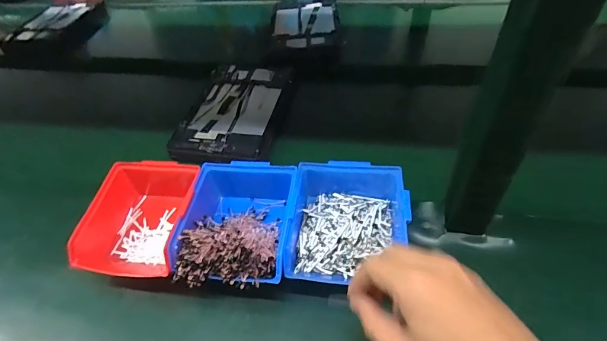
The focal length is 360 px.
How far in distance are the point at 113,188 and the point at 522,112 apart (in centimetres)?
44.7

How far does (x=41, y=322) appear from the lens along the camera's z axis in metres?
0.39

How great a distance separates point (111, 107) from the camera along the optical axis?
45.23 inches

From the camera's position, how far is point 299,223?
41.8 cm

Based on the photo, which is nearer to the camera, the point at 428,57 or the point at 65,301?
the point at 65,301

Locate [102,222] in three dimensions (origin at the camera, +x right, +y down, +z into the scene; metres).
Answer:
(-0.243, 0.062, 0.427)

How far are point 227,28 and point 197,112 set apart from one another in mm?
691

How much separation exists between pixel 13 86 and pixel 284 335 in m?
1.43

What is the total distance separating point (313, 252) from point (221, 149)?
0.726 ft

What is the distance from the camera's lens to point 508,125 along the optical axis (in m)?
0.30

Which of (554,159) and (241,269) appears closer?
(241,269)

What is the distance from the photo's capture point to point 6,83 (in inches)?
48.52

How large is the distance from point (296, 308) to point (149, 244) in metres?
0.20

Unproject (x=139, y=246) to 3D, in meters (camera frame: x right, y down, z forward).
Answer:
(-0.203, 0.094, 0.440)

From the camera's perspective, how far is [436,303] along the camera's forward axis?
0.22 m

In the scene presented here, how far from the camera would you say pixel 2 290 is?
430mm

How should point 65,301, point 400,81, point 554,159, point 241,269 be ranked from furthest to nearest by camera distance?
point 400,81, point 554,159, point 65,301, point 241,269

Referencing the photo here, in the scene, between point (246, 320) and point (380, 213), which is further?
point (380, 213)

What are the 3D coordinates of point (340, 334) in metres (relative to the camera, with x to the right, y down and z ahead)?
(0.036, 0.163, 0.356)

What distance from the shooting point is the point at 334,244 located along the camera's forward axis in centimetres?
40.6

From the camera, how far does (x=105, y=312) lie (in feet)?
1.28

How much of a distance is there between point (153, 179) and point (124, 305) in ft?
0.56

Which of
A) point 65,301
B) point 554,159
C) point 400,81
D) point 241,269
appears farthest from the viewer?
point 400,81
